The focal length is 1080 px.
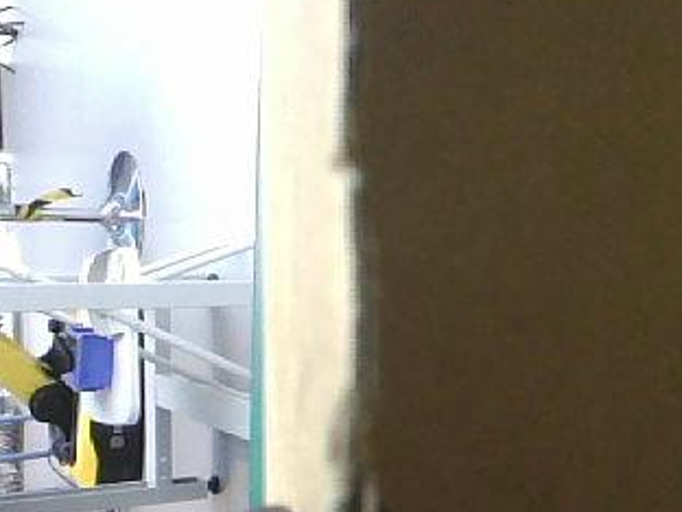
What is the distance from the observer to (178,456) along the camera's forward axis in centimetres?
332.5

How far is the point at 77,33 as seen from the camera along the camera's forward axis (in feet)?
13.03

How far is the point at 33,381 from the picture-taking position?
3.32m

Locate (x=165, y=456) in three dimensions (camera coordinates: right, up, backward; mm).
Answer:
(-533, -608, -3239)

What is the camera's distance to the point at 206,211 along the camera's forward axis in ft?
9.55

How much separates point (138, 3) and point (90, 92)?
1.806ft

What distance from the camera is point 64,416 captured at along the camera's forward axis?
3.27m

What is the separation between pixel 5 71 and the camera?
4.83 m

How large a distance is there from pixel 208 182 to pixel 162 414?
2.509 ft

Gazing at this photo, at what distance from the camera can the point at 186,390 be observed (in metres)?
2.95

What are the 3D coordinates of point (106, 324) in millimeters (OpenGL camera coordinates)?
(-642, -189, -2928)

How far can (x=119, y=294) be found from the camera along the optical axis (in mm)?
1963

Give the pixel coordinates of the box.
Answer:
(665,268)
